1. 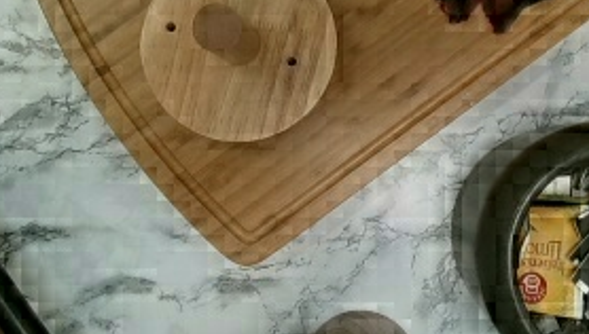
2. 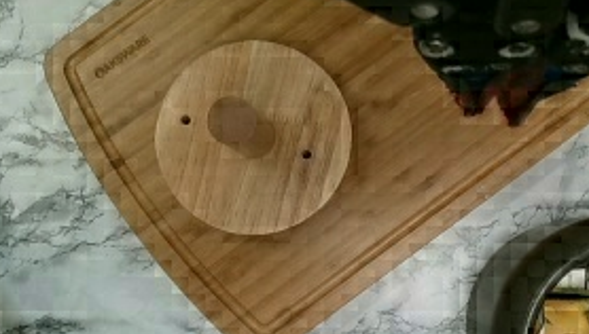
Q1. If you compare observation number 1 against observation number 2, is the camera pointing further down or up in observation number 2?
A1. Up

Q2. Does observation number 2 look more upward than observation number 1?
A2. Yes

